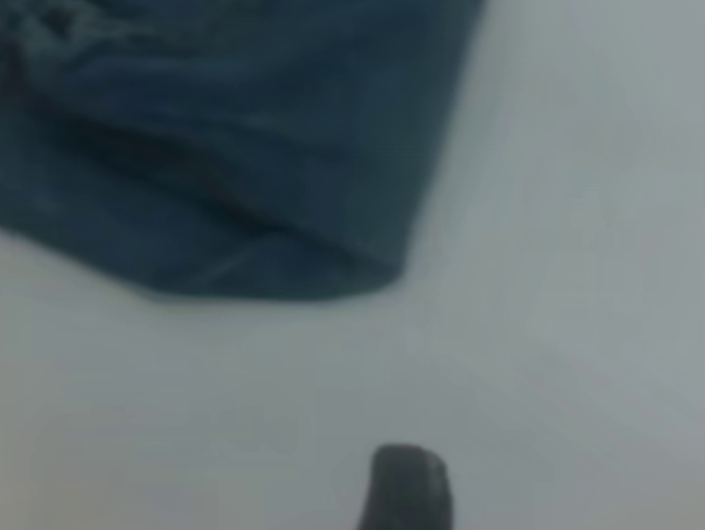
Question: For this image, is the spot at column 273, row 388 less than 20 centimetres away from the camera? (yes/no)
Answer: no

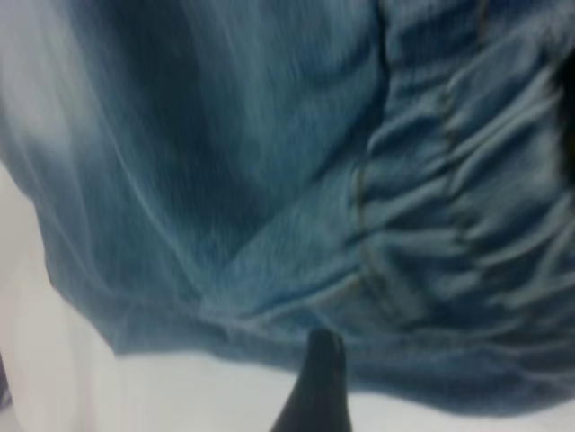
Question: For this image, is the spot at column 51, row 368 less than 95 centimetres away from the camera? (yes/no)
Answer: yes

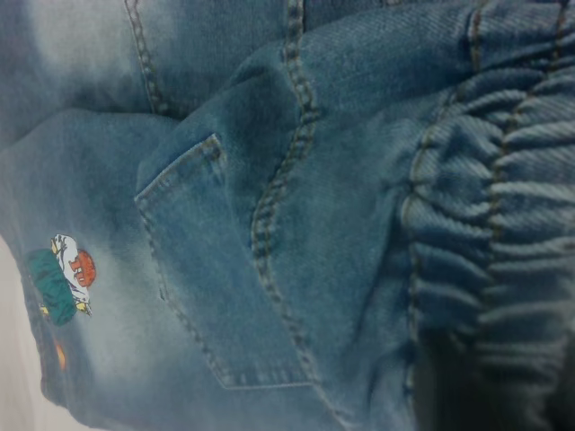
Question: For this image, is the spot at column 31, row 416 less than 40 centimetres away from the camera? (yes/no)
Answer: no

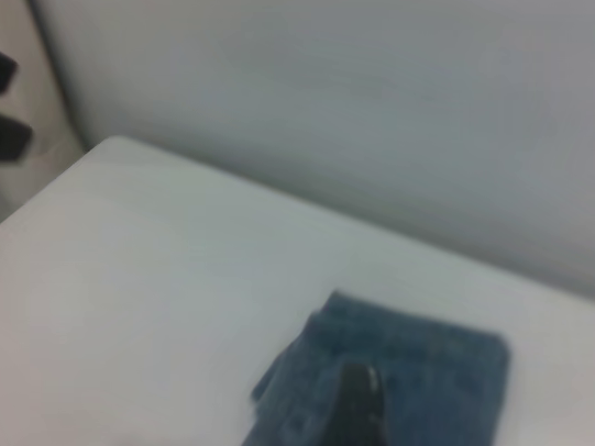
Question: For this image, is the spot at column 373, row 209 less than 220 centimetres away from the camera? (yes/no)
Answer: yes

